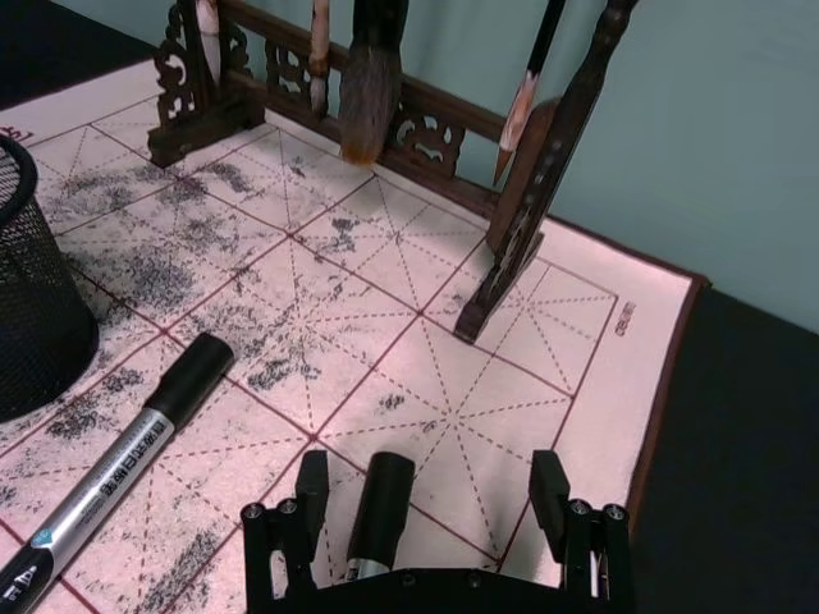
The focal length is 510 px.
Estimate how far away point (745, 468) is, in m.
0.259
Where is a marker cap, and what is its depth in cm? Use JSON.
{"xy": [380, 496], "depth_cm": 20.6}
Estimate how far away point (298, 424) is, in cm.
24.2
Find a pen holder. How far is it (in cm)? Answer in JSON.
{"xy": [32, 307], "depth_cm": 20.3}
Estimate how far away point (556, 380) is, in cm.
28.2
